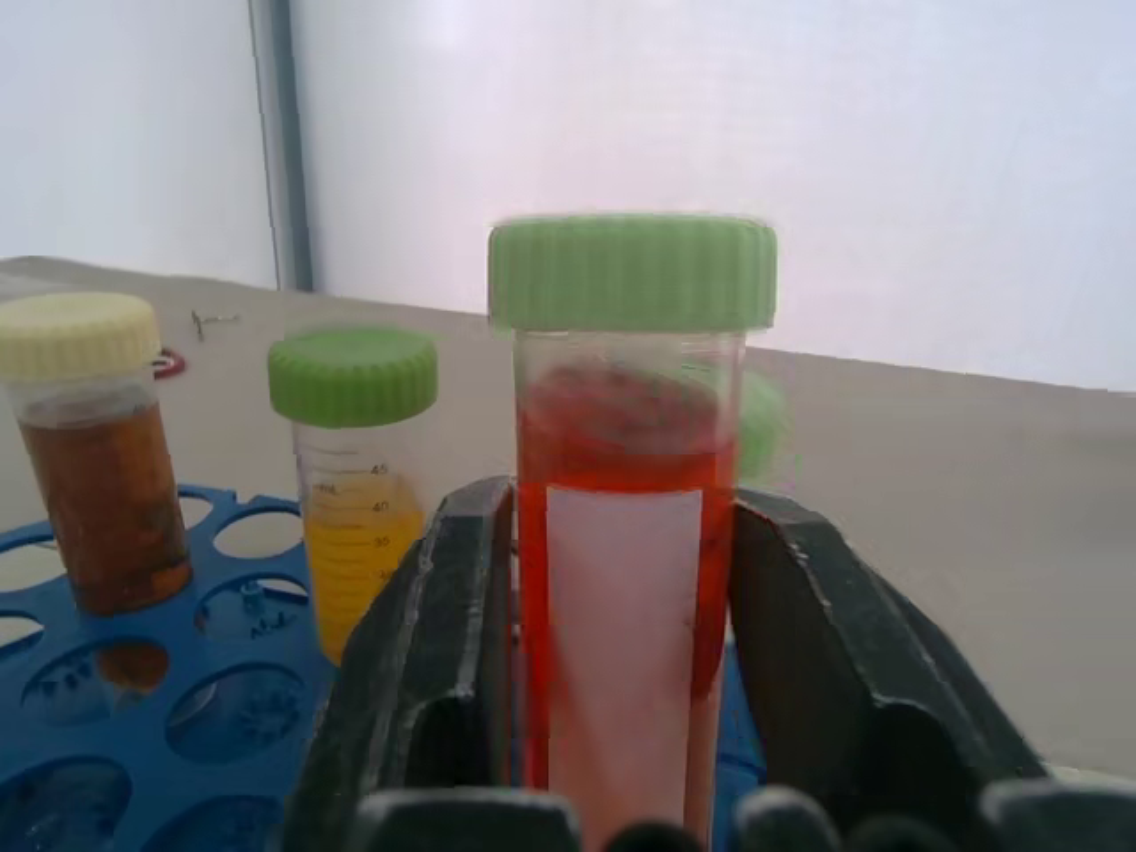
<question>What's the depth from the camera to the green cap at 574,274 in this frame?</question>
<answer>Depth: 7.2 centimetres.</answer>
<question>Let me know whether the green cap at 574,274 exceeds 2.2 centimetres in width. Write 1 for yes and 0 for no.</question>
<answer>0</answer>
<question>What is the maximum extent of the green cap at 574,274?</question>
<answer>Around 3.2 centimetres, longest side.</answer>
